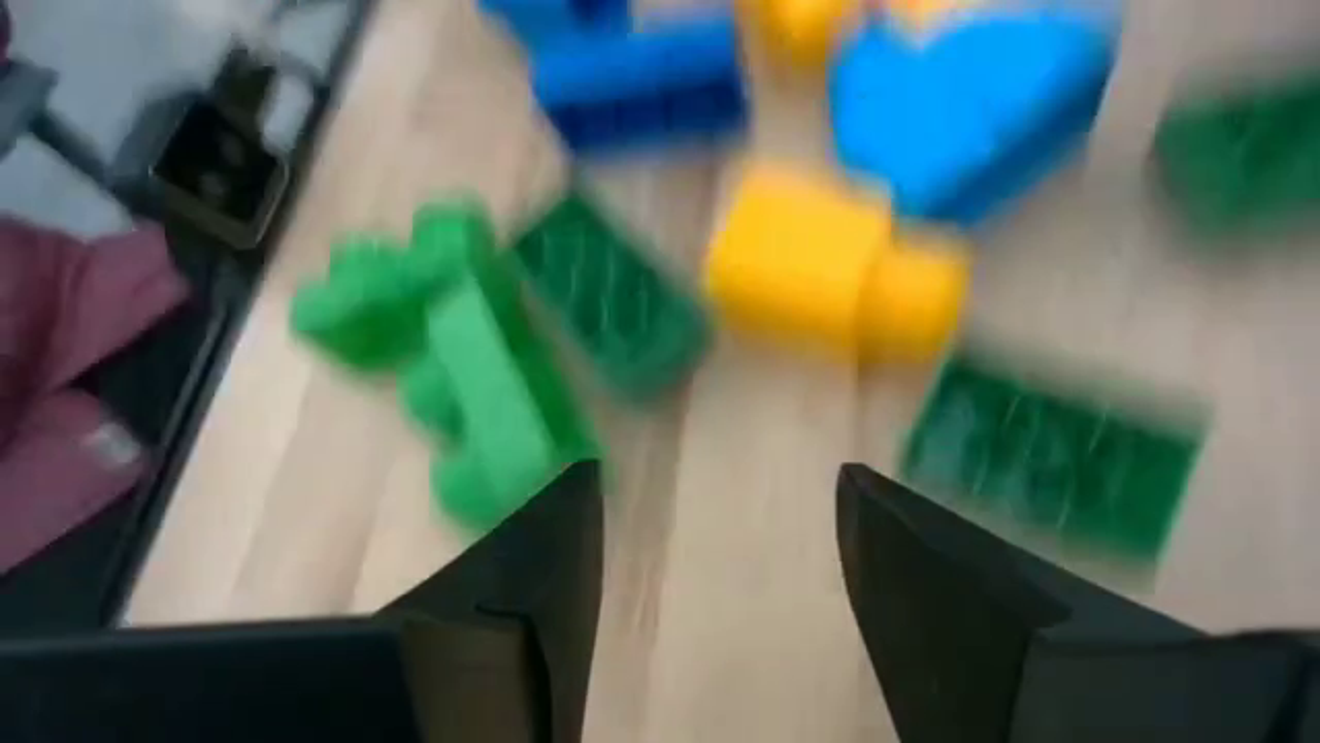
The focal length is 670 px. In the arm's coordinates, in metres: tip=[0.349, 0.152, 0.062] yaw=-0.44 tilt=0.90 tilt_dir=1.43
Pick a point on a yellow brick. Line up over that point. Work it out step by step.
Yellow brick: pixel (826, 265)
Where the gripper would land: (789, 558)
Gap right in the image ≈ 0.018 m
Gap up in the image ≈ 0.057 m
Image right, in the arm's axes = (cos(yaw), sin(yaw)) = (cos(-0.44), sin(-0.44)) = (0.905, -0.426)
Image up, in the arm's axes = (-sin(yaw), cos(yaw)) = (0.426, 0.905)
Move = gap right × image right + gap up × image up = 0.018 × (0.905, -0.426) + 0.057 × (0.426, 0.905) = (0.041, 0.044) m
New position = tip + move = (0.349, 0.152) + (0.041, 0.044) = (0.390, 0.196) m
Length of the move = √(0.041² + 0.044²) = 0.060 m
Lined up before moving (within 0.02 m)? 0.060 ≥ 0.02, so no
